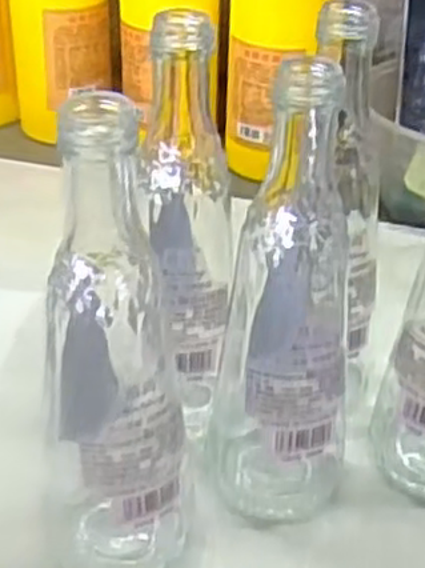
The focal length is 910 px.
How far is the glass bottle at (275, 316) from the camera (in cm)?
39.3
